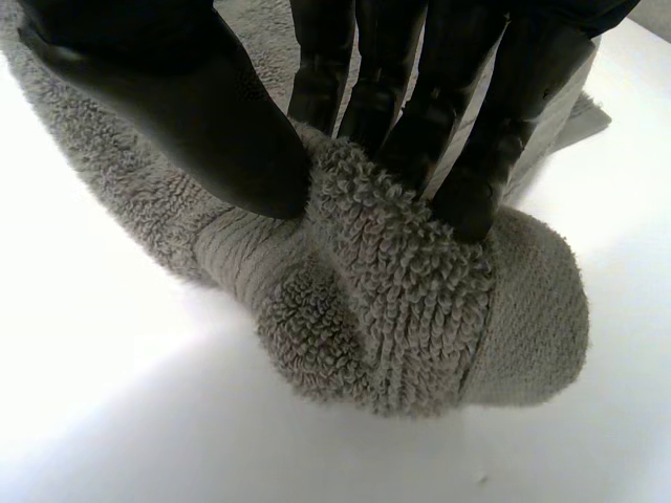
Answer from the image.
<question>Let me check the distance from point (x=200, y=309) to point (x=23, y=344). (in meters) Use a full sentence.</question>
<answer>The direct distance between point (x=200, y=309) and point (x=23, y=344) works out to 0.047 metres.</answer>
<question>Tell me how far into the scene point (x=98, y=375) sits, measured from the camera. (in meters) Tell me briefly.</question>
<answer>The depth at point (x=98, y=375) is 0.112 metres.</answer>
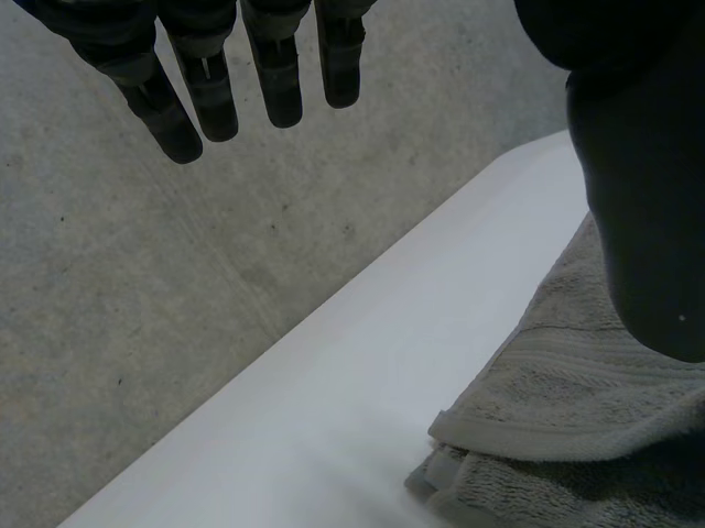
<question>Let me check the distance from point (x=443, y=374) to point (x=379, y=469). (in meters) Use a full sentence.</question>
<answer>The direct distance between point (x=443, y=374) and point (x=379, y=469) works out to 0.092 metres.</answer>
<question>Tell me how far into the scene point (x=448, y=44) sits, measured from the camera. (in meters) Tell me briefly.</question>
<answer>The depth at point (x=448, y=44) is 0.906 metres.</answer>
